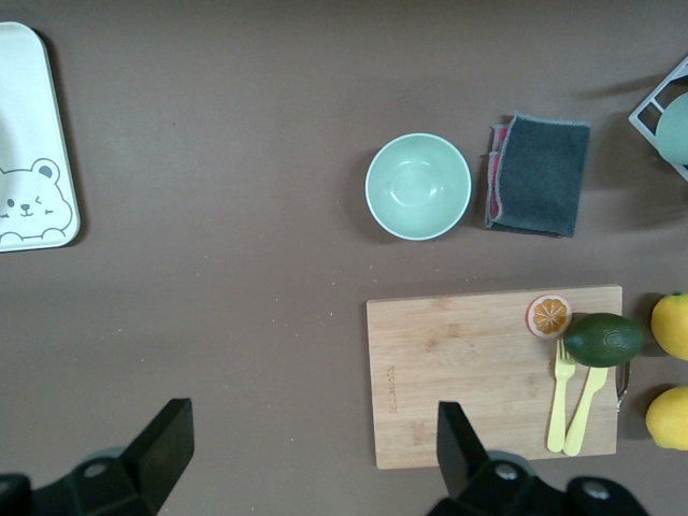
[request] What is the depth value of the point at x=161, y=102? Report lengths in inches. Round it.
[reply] 20 in
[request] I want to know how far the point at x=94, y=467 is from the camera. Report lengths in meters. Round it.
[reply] 0.11 m
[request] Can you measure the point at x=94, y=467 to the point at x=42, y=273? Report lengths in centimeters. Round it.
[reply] 56 cm
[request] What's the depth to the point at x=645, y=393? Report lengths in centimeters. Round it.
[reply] 57 cm
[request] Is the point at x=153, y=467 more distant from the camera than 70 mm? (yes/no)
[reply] yes
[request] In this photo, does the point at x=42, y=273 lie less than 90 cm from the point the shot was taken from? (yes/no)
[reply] yes
